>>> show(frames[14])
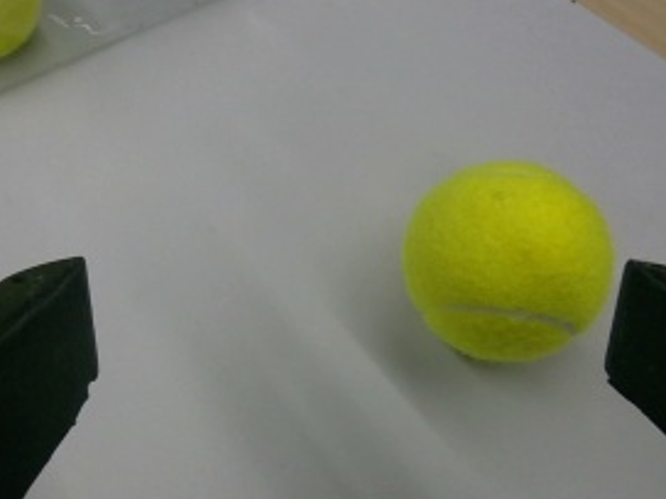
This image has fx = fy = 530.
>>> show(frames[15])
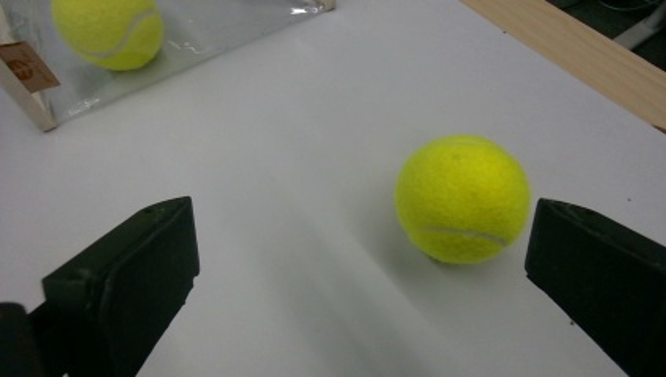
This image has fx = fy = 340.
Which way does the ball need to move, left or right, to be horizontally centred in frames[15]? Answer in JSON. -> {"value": "left"}
